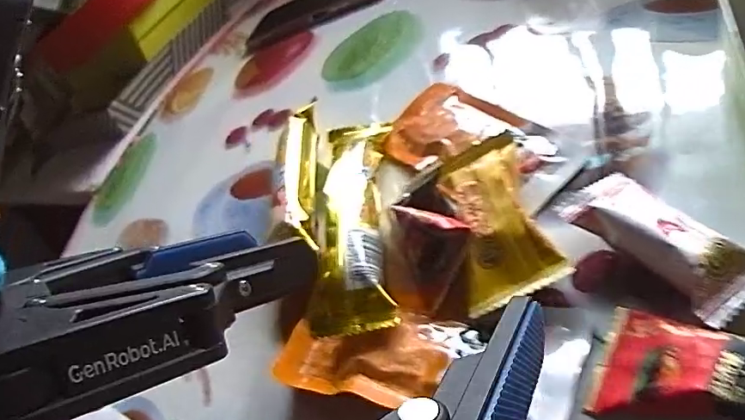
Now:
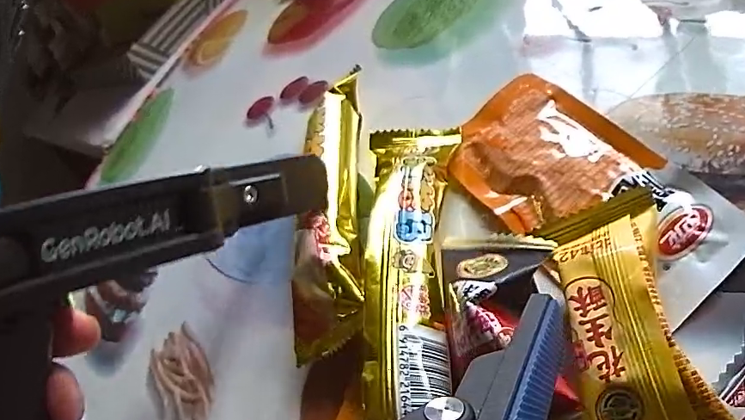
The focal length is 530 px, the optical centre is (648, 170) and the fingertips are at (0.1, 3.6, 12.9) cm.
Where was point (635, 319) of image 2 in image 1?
[495, 198]
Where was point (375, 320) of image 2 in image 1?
[330, 249]
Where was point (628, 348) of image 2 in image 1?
[492, 215]
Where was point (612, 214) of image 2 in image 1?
[485, 150]
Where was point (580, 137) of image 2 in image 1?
[471, 114]
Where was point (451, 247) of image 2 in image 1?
[386, 195]
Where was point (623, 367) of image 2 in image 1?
[489, 226]
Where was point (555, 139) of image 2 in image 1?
[454, 118]
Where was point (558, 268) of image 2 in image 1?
[451, 179]
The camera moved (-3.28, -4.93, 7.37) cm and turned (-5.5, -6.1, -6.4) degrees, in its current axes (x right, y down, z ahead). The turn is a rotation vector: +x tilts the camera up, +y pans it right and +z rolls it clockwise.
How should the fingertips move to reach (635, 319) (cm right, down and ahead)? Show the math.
Same point in image 1: (495, 198)
Lens distortion: small
With the camera's turn undone = (495, 198) rotated by (5.5, 6.1, 6.4) degrees = (555, 133)
Disparity in y = 133 - 319 = -186 px
Pixels from centre = 133 - 170 = -37 px
Depth = (focal length · move down - pixels from centre · move ahead) / disparity = (530 · (-4.93) - (-37) · 7.37) / (-186) = (-2612.9 - (-272.69)) / (-186) = -2340.21 / (-186) = 12.6 cm
Right of the camera = (x - centre x) · depth / focal length = (635 - 648) · 12.6 / 530 = -0.3 cm
Down from the camera = (y - centre y) · depth / focal length = (319 - 170) · 12.6 / 530 = 3.5 cm
Offset = (right, down, depth) - fingertips = (-0.3, 3.5, 12.6) - (0.1, 3.6, 12.9) = (-0.4, -0.1, -0.3) cm
Between the fingers? yes
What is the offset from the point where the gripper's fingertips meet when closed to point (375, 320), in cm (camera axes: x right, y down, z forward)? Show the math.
Same point in image 1: (330, 249)
Lens distortion: too large to triangulate
Depth by eye ≈ 12.4 cm
Right of the camera ≈ -7.3 cm
Down from the camera ≈ 4.0 cm
Offset = (right, down, depth) - fingertips = (-7.3, 4.0, 12.4) - (0.1, 3.6, 12.9) = (-7.4, 0.4, -0.5) cm
Between the fingers? no
